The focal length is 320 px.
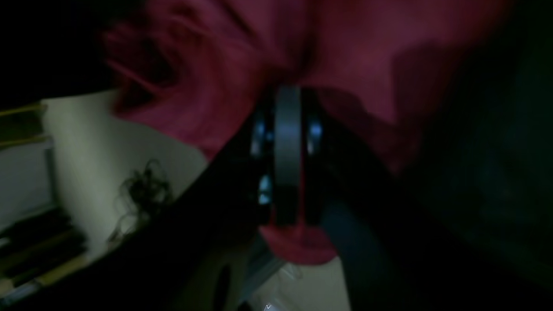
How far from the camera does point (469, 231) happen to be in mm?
138

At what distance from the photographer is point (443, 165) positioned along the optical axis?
13.7 cm

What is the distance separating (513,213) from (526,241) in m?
0.01

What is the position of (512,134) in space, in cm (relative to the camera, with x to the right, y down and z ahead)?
(9.1, -0.8, 11.6)

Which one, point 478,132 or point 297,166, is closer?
point 297,166

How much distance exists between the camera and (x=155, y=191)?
246.8cm

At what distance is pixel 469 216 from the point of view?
0.446 ft

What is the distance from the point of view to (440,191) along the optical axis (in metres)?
0.14

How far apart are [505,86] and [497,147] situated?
2.4 cm

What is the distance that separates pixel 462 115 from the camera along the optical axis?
12.5cm

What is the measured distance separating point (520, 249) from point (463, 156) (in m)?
0.04

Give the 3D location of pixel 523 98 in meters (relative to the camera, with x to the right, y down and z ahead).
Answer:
(0.091, -0.021, 0.110)

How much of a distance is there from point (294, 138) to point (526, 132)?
0.09 m

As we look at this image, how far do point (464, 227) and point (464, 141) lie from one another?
0.04 m

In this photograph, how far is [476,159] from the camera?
12.7cm

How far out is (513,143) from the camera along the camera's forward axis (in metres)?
0.12

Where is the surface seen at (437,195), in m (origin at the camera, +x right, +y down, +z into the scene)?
(0.074, 0.018, 0.143)

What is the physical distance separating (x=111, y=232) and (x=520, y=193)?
3.79 meters

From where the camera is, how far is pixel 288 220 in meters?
0.10
